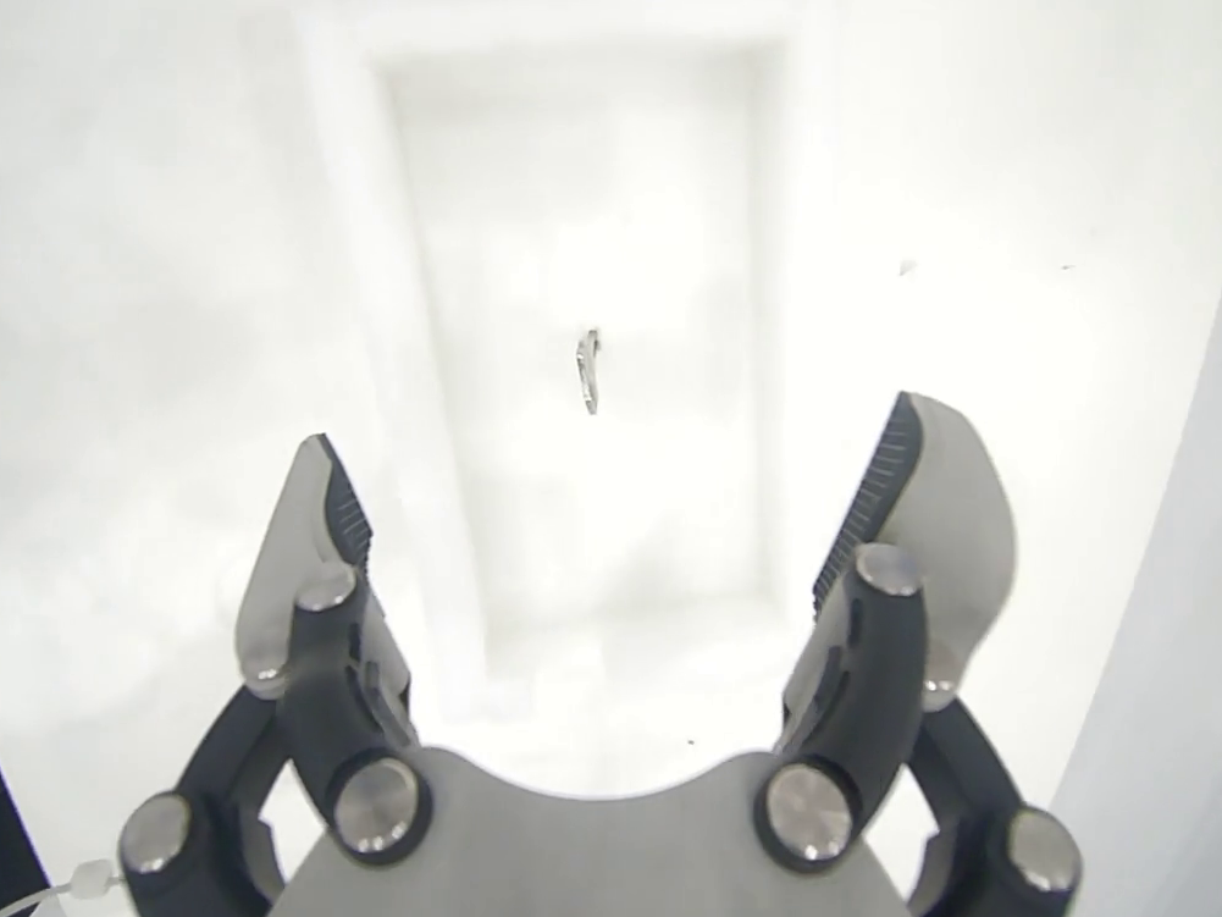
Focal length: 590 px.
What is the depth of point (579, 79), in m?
0.188
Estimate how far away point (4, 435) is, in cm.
21.5
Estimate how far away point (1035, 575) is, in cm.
28.1
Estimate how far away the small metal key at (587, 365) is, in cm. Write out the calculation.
True size ~ 2.9 cm
Edges: (585, 405), (589, 329)
Apparent size = sqrt((589 - 585)**2 + (405 - 329)**2) = 76 px
Depth = focal length * true size / apparent size = 590 * 2.9 / 76 = 22.5 cm
